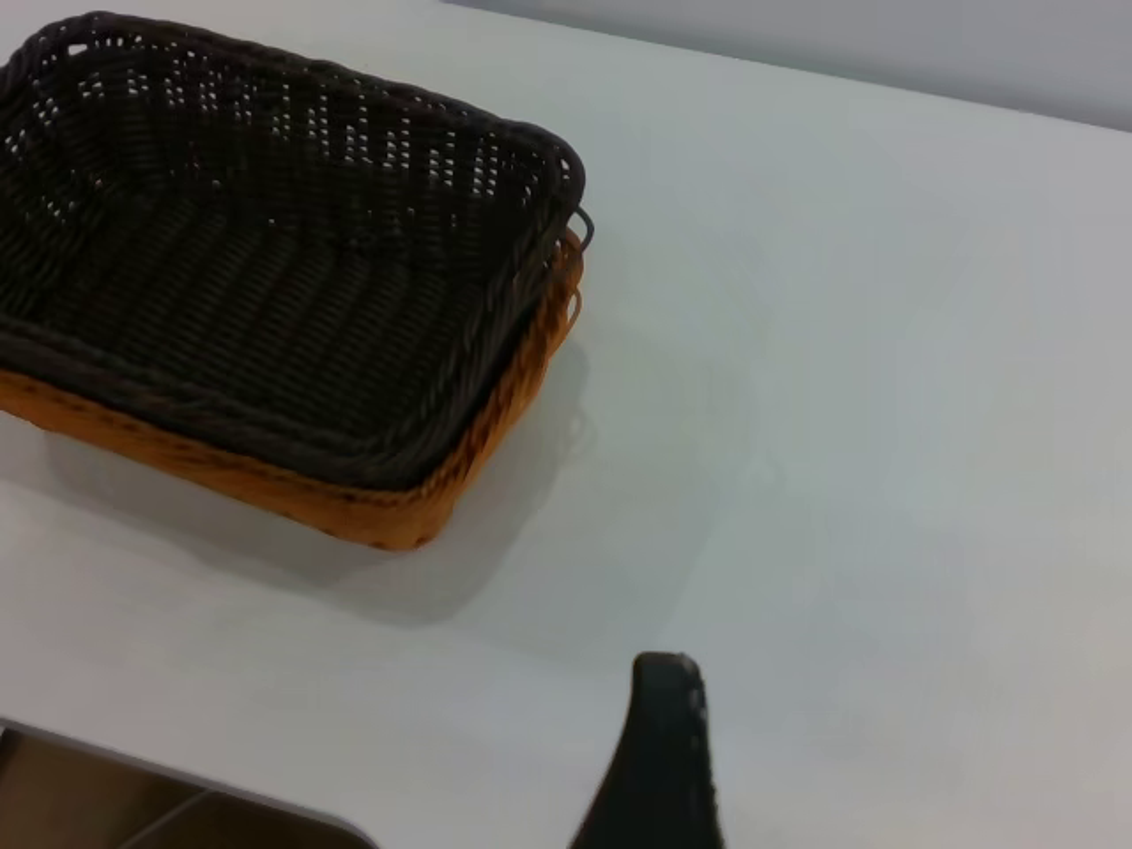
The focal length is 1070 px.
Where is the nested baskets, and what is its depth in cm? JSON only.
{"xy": [267, 267], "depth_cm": 63.0}
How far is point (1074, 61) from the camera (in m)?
0.712
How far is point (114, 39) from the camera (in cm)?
59.6
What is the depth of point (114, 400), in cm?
48.5
